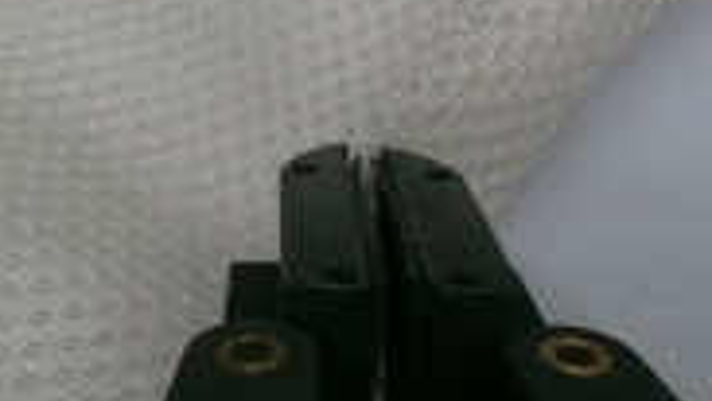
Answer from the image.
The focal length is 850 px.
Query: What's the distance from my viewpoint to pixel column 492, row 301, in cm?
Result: 7.4 cm
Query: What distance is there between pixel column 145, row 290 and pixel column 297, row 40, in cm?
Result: 4.8 cm
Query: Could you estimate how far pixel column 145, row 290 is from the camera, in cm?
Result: 10.2 cm
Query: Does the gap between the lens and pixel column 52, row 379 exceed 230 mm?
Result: no
